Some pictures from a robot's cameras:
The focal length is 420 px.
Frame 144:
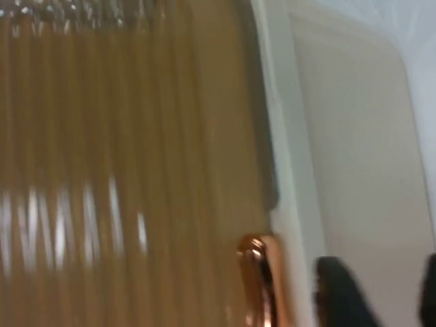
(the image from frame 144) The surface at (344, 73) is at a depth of 22.9 cm.
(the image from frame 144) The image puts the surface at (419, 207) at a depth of 23.8 cm.
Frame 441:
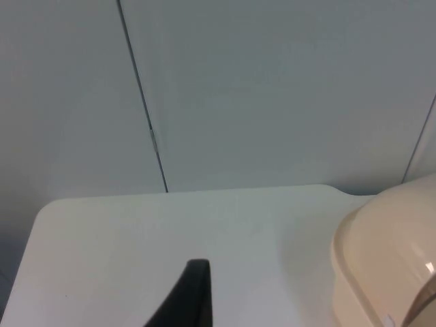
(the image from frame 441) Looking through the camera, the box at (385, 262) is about 39.5 cm away.
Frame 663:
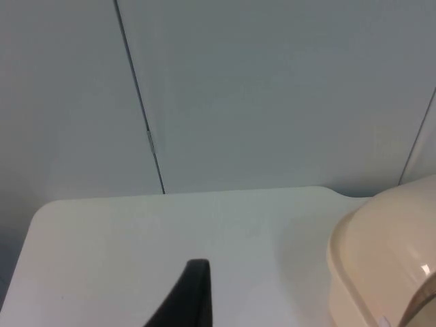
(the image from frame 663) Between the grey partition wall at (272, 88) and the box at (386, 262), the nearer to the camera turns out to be the box.
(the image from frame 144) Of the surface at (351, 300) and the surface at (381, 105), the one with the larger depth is the surface at (381, 105).
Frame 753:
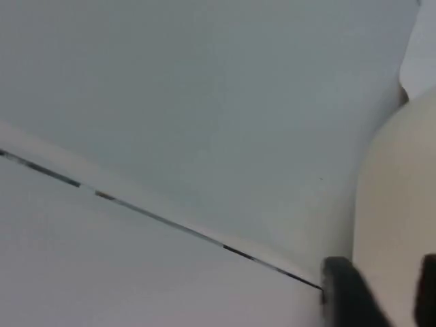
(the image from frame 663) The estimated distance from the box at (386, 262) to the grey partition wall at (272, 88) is 26.9 cm.
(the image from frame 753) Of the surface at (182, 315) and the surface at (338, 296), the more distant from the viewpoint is the surface at (182, 315).
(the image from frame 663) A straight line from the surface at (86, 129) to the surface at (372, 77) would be 39.7 cm long.
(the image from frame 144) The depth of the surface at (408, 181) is 23.7 cm.
